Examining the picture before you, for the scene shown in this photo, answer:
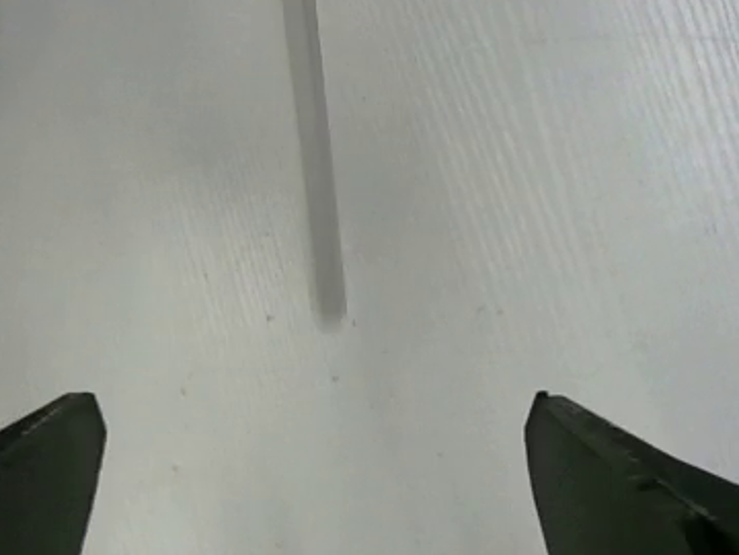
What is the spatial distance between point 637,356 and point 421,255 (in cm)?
9.1

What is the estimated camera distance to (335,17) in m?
0.348

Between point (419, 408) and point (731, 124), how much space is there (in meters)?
0.158

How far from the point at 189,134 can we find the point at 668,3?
204 millimetres

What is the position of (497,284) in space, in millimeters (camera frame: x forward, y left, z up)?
(325, -50, -3)

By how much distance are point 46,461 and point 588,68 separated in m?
0.263

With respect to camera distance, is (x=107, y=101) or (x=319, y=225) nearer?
(x=319, y=225)

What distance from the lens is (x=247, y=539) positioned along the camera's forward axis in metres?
0.352

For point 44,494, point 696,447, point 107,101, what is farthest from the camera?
point 107,101

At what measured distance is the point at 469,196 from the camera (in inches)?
12.97

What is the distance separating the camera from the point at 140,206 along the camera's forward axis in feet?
1.223

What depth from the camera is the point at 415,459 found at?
33.2cm

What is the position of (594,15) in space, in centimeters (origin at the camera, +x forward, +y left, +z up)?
(31.8, -8.6, 10.0)

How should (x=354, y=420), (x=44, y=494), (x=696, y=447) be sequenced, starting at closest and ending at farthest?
(x=44, y=494)
(x=696, y=447)
(x=354, y=420)

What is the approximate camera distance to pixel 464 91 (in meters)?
0.331

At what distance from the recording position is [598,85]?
0.317m

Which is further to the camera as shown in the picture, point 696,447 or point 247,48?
point 247,48

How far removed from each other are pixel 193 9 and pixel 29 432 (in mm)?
293

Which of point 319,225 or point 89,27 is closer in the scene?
point 319,225

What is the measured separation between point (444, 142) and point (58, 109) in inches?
7.57

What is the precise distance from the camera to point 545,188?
321 mm

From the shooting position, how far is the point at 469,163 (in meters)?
0.330

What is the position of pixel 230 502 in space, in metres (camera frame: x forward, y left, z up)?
(0.354, 0.062, -0.100)
